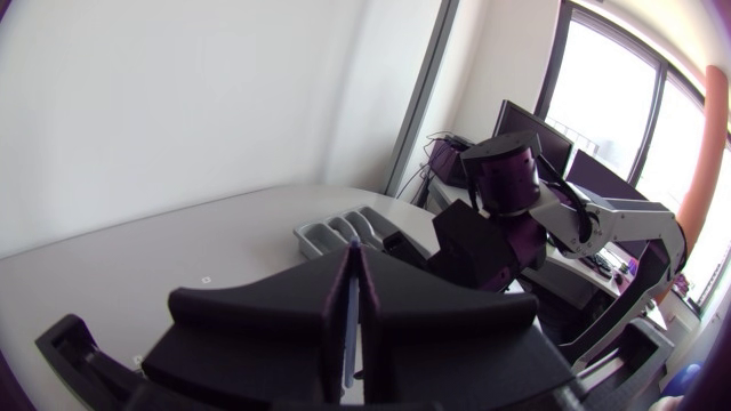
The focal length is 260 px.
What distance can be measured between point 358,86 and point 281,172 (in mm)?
449

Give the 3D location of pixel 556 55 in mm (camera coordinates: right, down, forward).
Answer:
(1662, -1079, 1437)

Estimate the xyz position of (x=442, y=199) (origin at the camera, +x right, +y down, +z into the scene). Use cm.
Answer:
(45.0, 6.6, 127.4)

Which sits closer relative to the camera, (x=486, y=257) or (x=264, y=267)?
(x=486, y=257)

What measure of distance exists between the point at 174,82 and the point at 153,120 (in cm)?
10.1

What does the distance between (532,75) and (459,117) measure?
2.506ft

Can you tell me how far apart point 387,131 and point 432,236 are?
64.6cm

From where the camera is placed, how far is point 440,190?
4.316 feet

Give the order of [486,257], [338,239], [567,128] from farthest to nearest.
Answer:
[567,128] > [338,239] > [486,257]

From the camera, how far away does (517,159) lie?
0.183 meters

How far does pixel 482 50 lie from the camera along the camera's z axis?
5.872 ft

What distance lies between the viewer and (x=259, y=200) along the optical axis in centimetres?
76.7

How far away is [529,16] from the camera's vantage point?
1.430 metres

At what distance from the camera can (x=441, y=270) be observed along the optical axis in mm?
188

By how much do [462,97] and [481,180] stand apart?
2.115 meters

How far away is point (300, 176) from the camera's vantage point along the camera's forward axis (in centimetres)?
96.8

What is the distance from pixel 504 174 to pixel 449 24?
828 millimetres

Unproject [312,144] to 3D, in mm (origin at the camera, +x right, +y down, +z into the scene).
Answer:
(-155, -154, 934)

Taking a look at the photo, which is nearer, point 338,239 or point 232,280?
point 232,280

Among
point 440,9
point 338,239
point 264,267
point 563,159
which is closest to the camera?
point 264,267

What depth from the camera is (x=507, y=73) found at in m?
1.709

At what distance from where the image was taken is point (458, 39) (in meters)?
1.496

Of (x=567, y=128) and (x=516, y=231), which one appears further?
(x=567, y=128)
